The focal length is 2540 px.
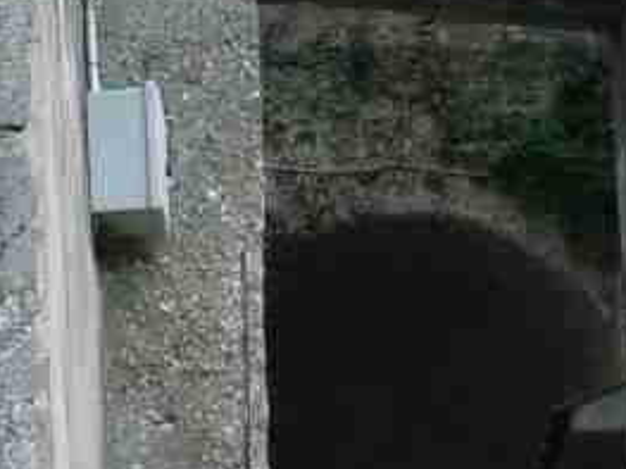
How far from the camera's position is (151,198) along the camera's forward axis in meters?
7.41

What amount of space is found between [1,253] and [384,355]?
8146 mm

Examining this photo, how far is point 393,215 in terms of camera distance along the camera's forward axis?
11.3m

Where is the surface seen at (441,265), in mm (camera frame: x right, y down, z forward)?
(607, 146, 11995)

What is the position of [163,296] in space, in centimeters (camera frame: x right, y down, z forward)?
(-47, 19, 791)

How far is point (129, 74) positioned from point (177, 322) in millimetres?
827

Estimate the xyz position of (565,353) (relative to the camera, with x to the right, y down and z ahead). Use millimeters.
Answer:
(1195, 563, 11993)

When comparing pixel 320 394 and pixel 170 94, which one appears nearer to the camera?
pixel 170 94

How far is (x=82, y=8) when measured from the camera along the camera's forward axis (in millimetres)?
7769

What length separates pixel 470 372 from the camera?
12879 mm

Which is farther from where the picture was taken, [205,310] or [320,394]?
[320,394]

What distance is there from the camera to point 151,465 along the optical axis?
25.4 feet

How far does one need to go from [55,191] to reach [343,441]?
767cm

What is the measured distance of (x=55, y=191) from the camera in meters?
5.72

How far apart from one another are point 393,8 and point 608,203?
228cm

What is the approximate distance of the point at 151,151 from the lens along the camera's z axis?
24.3ft

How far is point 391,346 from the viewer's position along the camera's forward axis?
13022mm

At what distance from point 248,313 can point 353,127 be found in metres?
3.54

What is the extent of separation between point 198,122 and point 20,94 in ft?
9.99

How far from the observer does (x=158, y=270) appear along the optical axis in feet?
26.1

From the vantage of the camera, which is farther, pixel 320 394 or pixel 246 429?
pixel 320 394
